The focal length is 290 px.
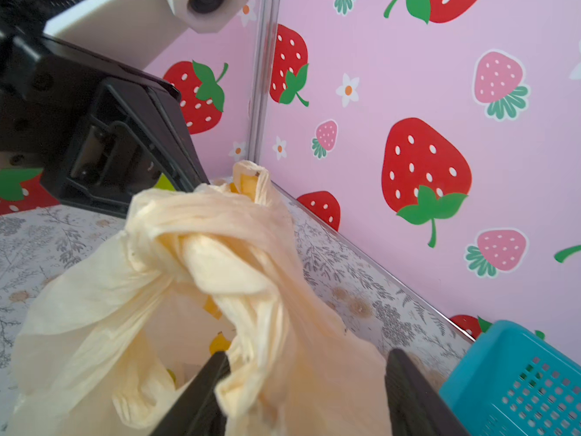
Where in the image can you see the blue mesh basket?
(574,398)

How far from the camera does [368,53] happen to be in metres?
0.553

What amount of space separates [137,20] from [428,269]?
56.1 centimetres

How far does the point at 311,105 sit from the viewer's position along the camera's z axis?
696mm

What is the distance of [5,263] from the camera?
462 mm

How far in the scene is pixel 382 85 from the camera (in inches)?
21.52

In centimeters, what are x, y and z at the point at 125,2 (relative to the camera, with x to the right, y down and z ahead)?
(-7.4, -9.1, 13.2)

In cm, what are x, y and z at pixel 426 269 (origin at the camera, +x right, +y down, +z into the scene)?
(26.3, 9.1, 55.4)

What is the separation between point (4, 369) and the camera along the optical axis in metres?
0.348

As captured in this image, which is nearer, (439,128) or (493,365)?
(493,365)

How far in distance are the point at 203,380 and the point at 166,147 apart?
0.334 feet

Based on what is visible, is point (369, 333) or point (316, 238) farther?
point (316, 238)

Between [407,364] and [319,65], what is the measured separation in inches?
26.70

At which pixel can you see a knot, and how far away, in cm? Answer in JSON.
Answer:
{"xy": [202, 240], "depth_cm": 9.0}

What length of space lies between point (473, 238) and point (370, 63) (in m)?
0.359

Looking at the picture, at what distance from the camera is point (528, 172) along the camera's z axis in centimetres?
40.3

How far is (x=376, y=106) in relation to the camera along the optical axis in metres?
0.567

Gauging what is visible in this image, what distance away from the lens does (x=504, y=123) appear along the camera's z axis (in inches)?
16.18

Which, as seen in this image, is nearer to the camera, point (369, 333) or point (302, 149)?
point (369, 333)
